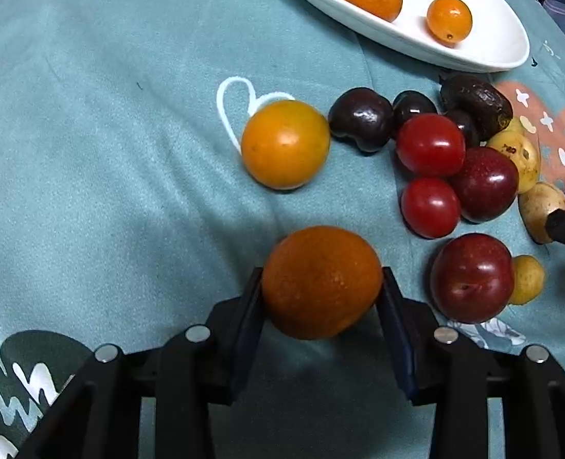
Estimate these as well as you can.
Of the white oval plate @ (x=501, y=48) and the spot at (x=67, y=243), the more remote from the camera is the white oval plate @ (x=501, y=48).
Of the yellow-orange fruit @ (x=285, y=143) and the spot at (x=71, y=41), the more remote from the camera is the spot at (x=71, y=41).
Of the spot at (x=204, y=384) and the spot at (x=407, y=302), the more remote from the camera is the spot at (x=407, y=302).
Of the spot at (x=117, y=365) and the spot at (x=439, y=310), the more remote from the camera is the spot at (x=439, y=310).
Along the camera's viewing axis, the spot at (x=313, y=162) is 0.123 m out.
